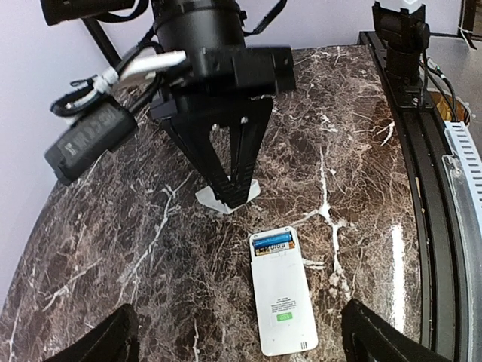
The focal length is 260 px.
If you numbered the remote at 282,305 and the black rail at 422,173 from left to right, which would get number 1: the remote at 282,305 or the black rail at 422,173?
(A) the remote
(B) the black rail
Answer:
(A)
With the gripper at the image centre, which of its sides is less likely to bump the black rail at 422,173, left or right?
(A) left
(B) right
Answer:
(A)
